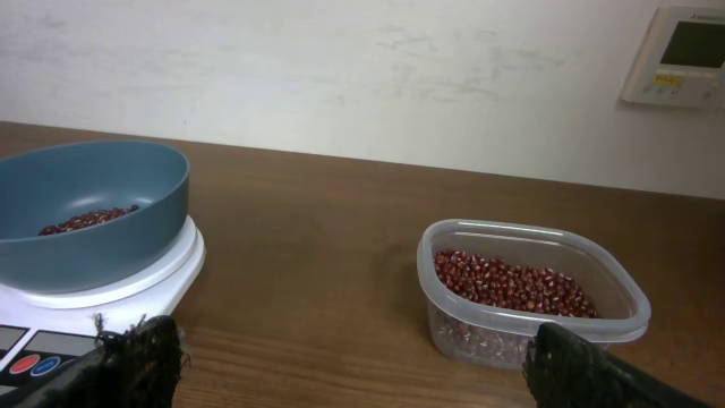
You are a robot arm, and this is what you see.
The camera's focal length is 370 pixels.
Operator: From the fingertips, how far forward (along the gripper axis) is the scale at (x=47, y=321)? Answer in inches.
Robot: 5.2 inches.
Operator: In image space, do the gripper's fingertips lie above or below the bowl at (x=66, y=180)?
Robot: Below.
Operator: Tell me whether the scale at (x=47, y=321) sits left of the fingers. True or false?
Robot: True.
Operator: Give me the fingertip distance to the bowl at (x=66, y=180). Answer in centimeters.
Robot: 37.7 centimeters.
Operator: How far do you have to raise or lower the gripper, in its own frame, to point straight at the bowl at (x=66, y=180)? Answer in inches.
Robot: 2.1 inches down.
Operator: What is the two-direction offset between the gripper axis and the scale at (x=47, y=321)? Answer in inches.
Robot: 9.0 inches left and 4.6 inches down.
